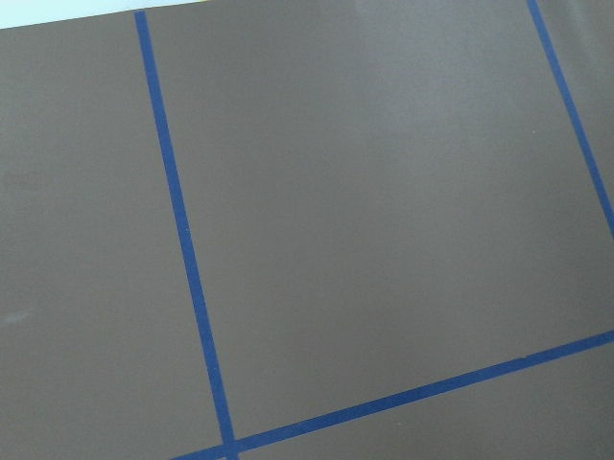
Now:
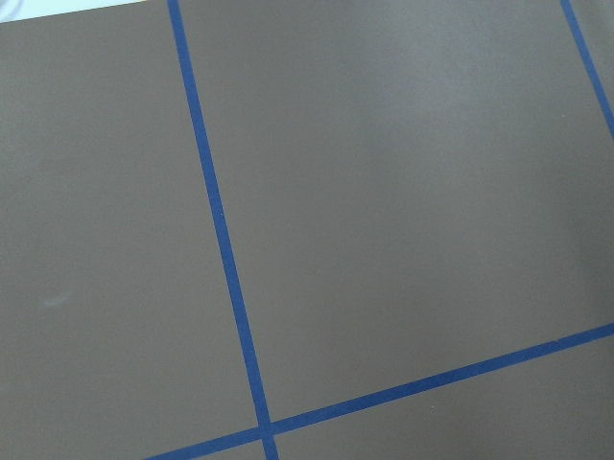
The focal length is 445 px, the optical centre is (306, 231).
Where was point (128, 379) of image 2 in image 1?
[89, 396]
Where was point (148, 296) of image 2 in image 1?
[111, 313]
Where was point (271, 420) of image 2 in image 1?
[236, 437]
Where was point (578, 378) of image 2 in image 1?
[545, 394]
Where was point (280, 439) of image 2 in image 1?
[244, 456]
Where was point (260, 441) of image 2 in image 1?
[224, 458]
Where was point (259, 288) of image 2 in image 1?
[224, 305]
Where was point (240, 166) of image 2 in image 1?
[207, 180]
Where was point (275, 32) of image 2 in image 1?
[245, 46]
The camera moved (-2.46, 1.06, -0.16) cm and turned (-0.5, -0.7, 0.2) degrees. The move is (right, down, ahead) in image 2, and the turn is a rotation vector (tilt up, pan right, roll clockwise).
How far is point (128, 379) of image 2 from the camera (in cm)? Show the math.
Same point in image 1: (89, 396)
Lens distortion: small
With the camera's turn undone = (89, 396) rotated by (0.5, 0.7, -0.2) degrees = (97, 391)
Shift in x = 97 − 128 = -31 px
Pixels from centre = 97 − 306 = -209 px
Depth = (focal length × move right − pixels from centre × move ahead) / shift = (445 × (-2.46) − (-209) × (-0.16)) / (-31) = (-1094.7 − 33.44) / (-31) = -1128.14 / (-31) = 36.4 cm
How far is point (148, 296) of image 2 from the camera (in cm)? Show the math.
Same point in image 1: (111, 313)
Lens distortion: small
With the camera's turn undone = (111, 313) rotated by (0.5, 0.7, -0.2) degrees = (118, 309)
Shift in x = 118 − 148 = -30 px
Pixels from centre = 118 − 306 = -188 px
Depth = (focal length × move right − pixels from centre × move ahead) / shift = (445 × (-2.46) − (-188) × (-0.16)) / (-30) = (-1094.7 − 30.08) / (-30) = -1124.78 / (-30) = 37.5 cm
